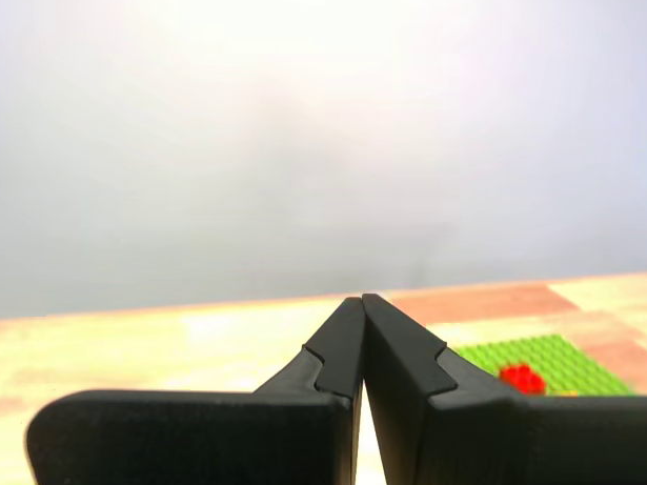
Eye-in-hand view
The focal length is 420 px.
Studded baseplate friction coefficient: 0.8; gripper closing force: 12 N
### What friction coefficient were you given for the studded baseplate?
0.8

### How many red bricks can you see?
I can see one red brick.

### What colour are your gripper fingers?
Black

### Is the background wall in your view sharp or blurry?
Blurry and washed out

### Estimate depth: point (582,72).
111.3 centimetres

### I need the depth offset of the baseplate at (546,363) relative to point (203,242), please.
-54.0 centimetres

